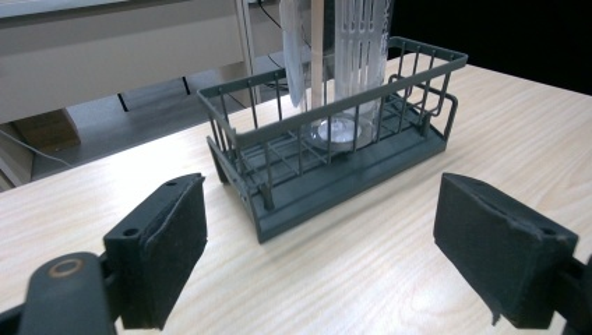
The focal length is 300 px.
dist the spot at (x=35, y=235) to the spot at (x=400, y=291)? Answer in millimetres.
319 mm
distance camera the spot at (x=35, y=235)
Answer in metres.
0.275 m
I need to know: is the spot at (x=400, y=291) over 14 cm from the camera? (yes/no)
yes
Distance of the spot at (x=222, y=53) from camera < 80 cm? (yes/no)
no
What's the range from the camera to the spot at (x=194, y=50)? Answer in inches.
58.3 in
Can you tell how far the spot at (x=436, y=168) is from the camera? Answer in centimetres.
31.9 cm
